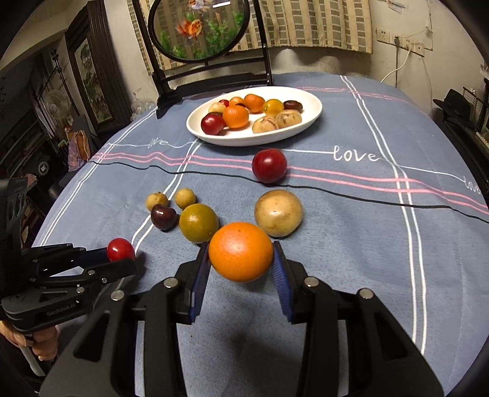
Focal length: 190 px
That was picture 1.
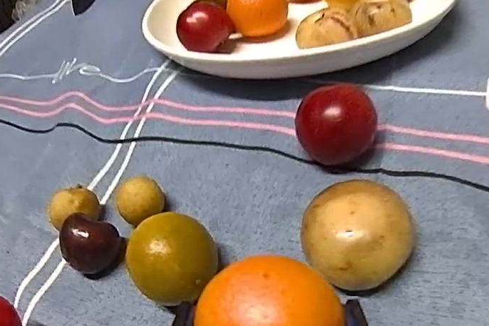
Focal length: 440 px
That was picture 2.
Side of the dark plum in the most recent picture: left.
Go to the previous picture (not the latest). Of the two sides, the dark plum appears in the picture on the left.
